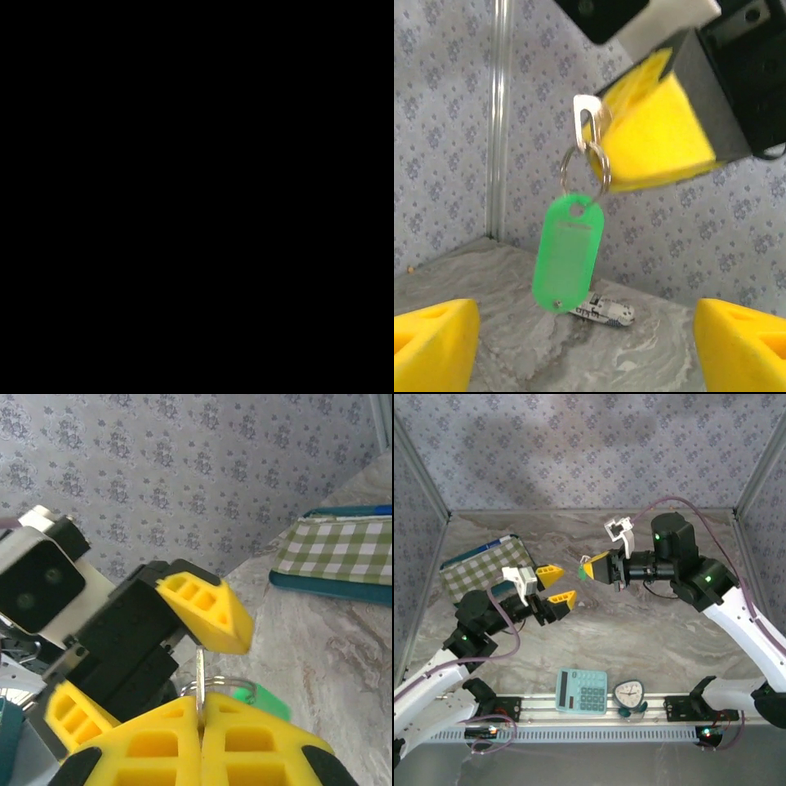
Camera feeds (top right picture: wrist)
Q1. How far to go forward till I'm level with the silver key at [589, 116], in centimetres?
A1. 5.3 cm

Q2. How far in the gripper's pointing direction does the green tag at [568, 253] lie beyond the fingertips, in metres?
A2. 0.029 m

